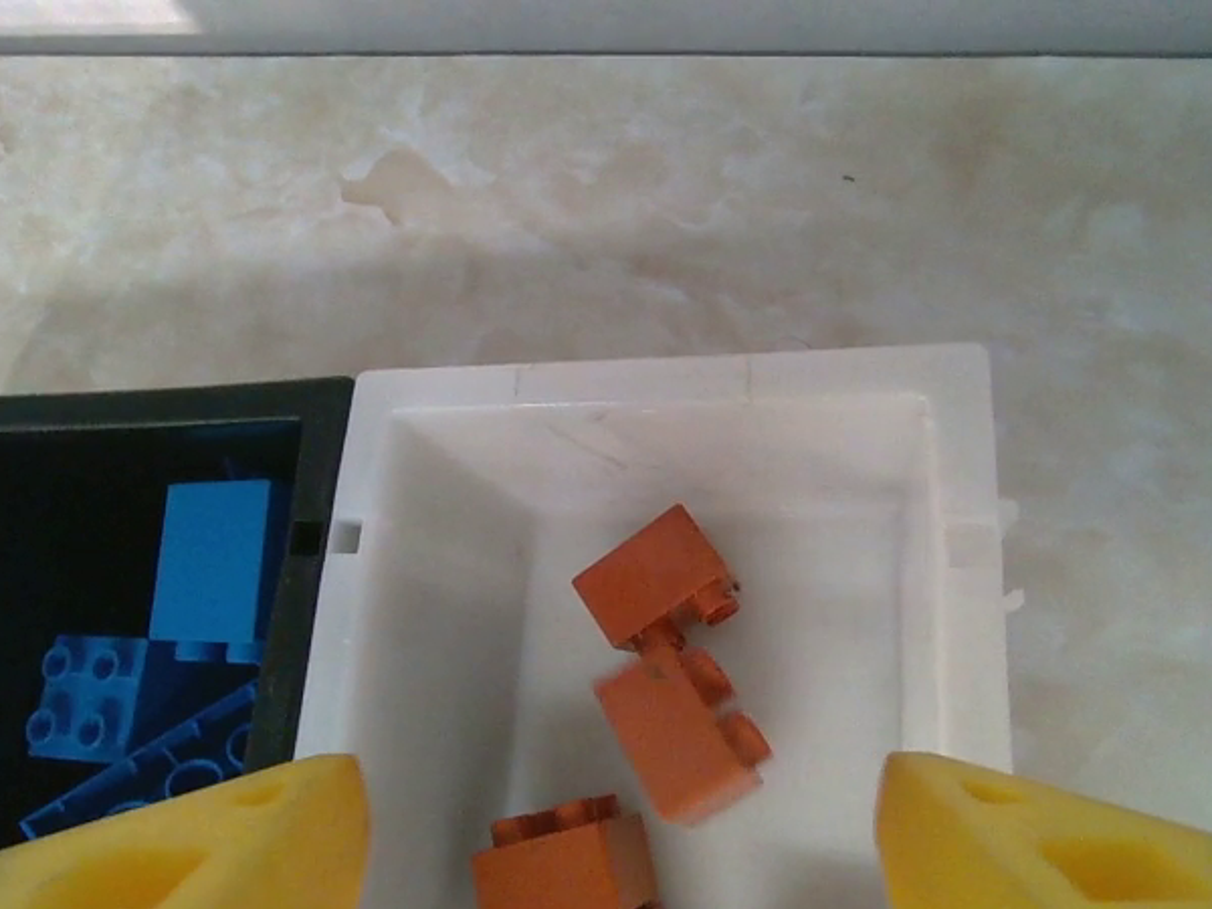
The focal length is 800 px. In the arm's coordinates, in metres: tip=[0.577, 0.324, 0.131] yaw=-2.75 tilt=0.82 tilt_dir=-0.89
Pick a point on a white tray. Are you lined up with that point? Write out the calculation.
White tray: pixel (835, 469)
Where the gripper would land if lowered vertically: (728, 781)
Gap right in the image ≈ 0.027 m
Gap up in the image ≈ 0.061 m
Image right, in the arm's axes = (cos(yaw), sin(yaw)) = (cos(-2.75), sin(-2.75)) = (-0.924, -0.382)
Image up, in the arm's axes = (-sin(yaw), cos(yaw)) = (0.382, -0.924)
Move = gap right * image right + gap up * image up = 0.027 * (-0.924, -0.382) + 0.061 * (0.382, -0.924) = (-0.002, -0.067) m
Target = tip + move = (0.577, 0.324) + (-0.002, -0.067) = (0.575, 0.257) m
Distance to move = sqrt((-0.002)^2 + (-0.067)^2) = 0.067 m
Lined up (within 0.02 m)? 0.067 >= 0.02, so no
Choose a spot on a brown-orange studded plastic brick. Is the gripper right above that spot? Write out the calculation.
Brown-orange studded plastic brick: pixel (665, 576)
Where the gripper would land if lowered vertically: (728, 781)
Gap right in the image ≈ -0.012 m
Gap up in the image ≈ 0.044 m
Image right, in the arm's axes = (cos(yaw), sin(yaw)) = (cos(-2.75), sin(-2.75)) = (-0.924, -0.382)
Image up, in the arm's axes = (-sin(yaw), cos(yaw)) = (0.382, -0.924)
Move = gap right * image right + gap up * image up = -0.012 * (-0.924, -0.382) + 0.044 * (0.382, -0.924) = (0.028, -0.036) m
Target = tip + move = (0.577, 0.324) + (0.028, -0.036) = (0.605, 0.288) m
Distance to move = sqrt(0.028^2 + (-0.036)^2) = 0.046 m
Lined up (within 0.02 m)? 0.046 >= 0.02, so no
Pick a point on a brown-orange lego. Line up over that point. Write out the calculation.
Brown-orange lego: pixel (691, 756)
Where the gripper would land if lowered vertically: (728, 781)
Gap right in the image ≈ -0.007 m
Gap up in the image ≈ 0.005 m
Image right, in the arm's axes = (cos(yaw), sin(yaw)) = (cos(-2.75), sin(-2.75)) = (-0.924, -0.382)
Image up, in the arm's axes = (-sin(yaw), cos(yaw)) = (0.382, -0.924)
Move = gap right * image right + gap up * image up = -0.007 * (-0.924, -0.382) + 0.005 * (0.382, -0.924) = (0.008, -0.002) m
Target = tip + move = (0.577, 0.324) + (0.008, -0.002) = (0.585, 0.322) m
Distance to move = sqrt(0.008^2 + (-0.002)^2) = 0.008 m
Lined up before moving (within 0.02 m)? 0.008 < 0.02, so yes
